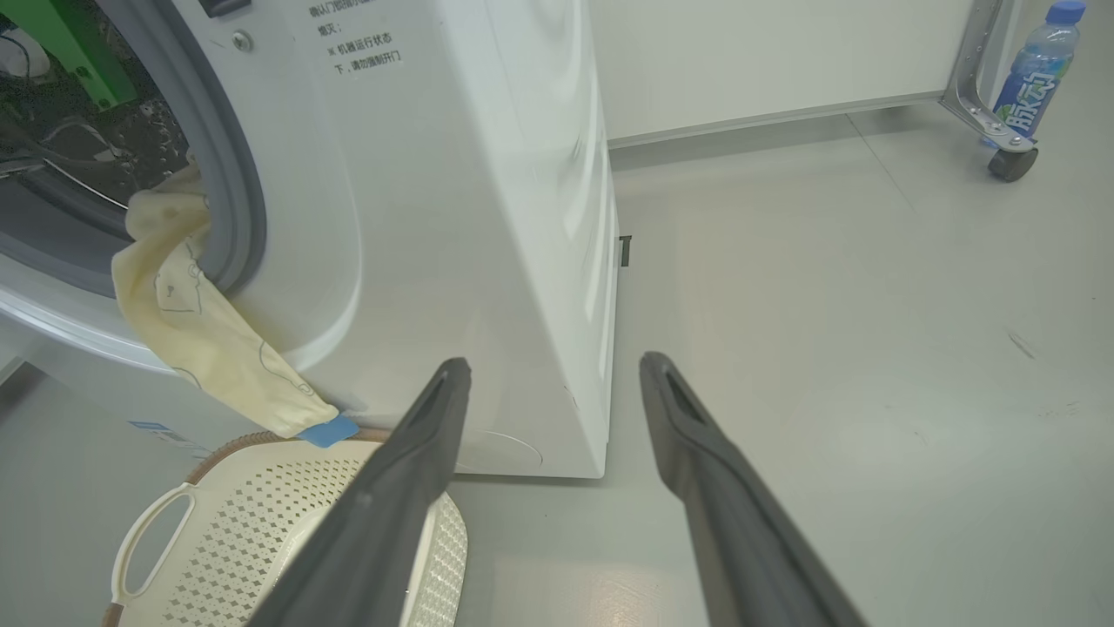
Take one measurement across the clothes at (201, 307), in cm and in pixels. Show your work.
True size ≈ 23.3 cm
Opposite edges: (134, 195), (278, 435)
Size in pixels = sqrt((278 - 134)^2 + (435 - 195)^2) = 280 px
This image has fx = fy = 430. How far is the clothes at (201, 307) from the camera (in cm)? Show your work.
Distance from the camera = focal length * true size / size in pixels = 430 * 23.3 / 280 = 35.8 cm
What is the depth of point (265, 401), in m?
0.364
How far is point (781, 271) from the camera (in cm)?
61.8
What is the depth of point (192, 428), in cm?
48.8
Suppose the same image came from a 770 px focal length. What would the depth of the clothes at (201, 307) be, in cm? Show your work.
Distance from the camera = focal length * true size / size in pixels = 770 * 23.3 / 280 = 64.1 cm
